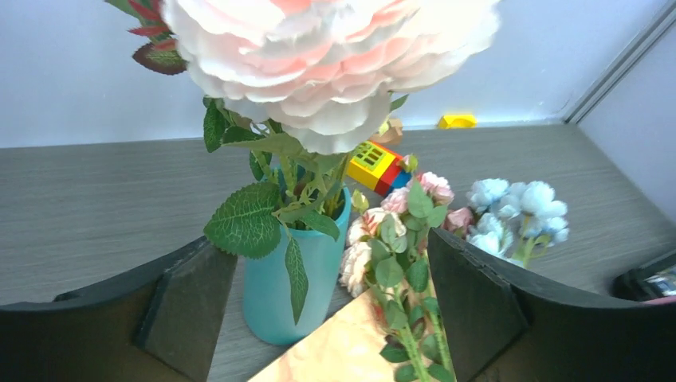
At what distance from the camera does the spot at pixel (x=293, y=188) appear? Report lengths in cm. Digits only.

19

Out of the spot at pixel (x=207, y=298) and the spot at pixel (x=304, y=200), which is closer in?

spot at pixel (x=207, y=298)

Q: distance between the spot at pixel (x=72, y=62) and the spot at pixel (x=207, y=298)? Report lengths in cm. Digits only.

47

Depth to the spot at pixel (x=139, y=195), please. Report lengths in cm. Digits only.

46

